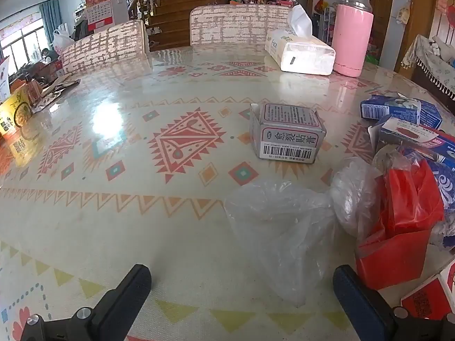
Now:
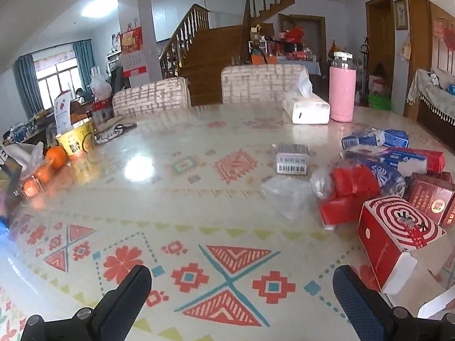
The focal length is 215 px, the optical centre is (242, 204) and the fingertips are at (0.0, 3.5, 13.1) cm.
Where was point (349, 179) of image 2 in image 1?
[410, 193]
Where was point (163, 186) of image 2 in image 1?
[71, 186]
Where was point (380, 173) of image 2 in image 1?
[444, 186]
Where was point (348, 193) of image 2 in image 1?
[406, 222]
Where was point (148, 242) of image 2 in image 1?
[48, 308]
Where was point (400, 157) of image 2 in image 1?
out of view
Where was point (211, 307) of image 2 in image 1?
out of view
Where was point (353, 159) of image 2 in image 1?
[395, 146]
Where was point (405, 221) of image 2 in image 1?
out of view
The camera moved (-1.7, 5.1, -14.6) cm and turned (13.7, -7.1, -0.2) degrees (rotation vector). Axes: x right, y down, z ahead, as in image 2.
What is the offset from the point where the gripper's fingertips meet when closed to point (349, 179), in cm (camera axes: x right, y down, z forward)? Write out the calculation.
In image 1: (410, 193)
Lens distortion: too large to triangulate
Depth by eye ≈ 22.5 cm
Right of the camera ≈ 12.3 cm
Down from the camera ≈ -2.9 cm
Offset = (right, down, depth) - fingertips = (12.3, -2.9, 22.5) - (0.0, 3.5, 13.1) = (12.3, -6.4, 9.4) cm
Between the fingers? no
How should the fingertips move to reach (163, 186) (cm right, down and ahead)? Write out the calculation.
In image 1: (71, 186)
Lens distortion: too large to triangulate
Depth by eye ≈ 32.1 cm
Right of the camera ≈ -12.6 cm
Down from the camera ≈ -2.8 cm
Offset = (right, down, depth) - fingertips = (-12.6, -2.8, 32.1) - (0.0, 3.5, 13.1) = (-12.6, -6.3, 19.0) cm
Between the fingers? no
